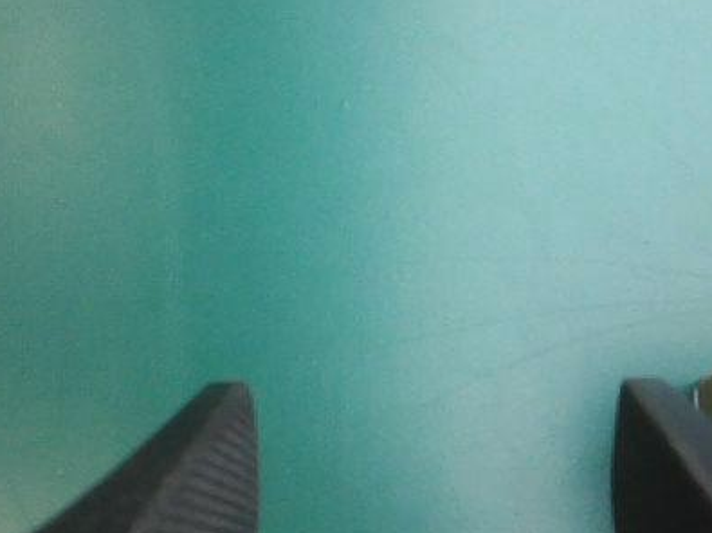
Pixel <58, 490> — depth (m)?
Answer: 0.350 metres.
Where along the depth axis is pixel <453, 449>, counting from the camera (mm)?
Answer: I'd estimate 350 millimetres.
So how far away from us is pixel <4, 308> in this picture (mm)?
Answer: The depth is 366 millimetres.
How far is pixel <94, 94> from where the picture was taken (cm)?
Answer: About 38.5 centimetres.
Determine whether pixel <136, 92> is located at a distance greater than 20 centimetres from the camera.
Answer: yes
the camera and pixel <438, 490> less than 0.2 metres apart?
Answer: no
